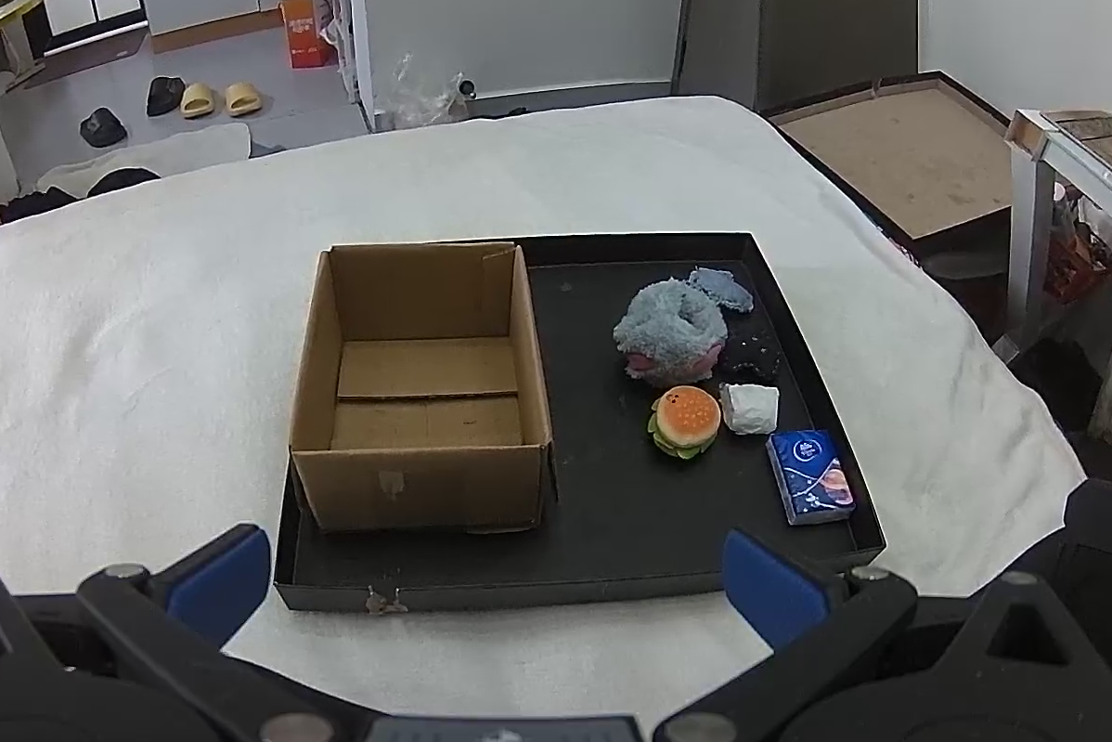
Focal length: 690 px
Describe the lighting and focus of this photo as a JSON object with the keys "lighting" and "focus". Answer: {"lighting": "even indoor light", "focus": "slightly soft"}
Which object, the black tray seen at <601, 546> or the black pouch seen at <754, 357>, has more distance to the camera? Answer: black pouch
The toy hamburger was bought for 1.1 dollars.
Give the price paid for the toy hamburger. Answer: 1.1 dollars
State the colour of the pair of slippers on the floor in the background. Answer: Pale yellow
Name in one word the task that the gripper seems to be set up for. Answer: Sorting
